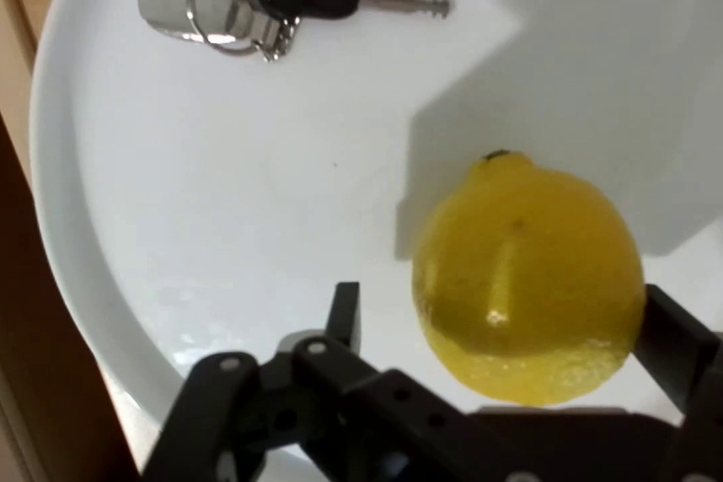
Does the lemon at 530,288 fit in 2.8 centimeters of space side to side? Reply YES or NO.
NO
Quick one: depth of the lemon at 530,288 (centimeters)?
12.9 centimeters
